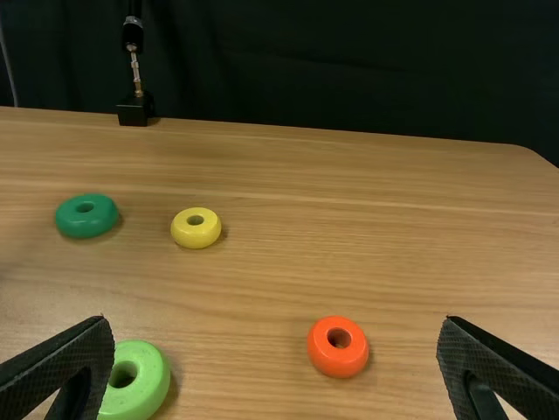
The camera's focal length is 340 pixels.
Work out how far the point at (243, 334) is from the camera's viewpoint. I'd say 258 mm.
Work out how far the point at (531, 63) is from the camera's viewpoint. I'd say 595 mm.
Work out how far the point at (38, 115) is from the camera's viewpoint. I'd say 569 mm.
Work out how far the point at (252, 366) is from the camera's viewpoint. I'd say 238 mm.
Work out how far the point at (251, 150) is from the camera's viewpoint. I'd say 516 mm.
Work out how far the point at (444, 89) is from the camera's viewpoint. I'd say 633 mm.
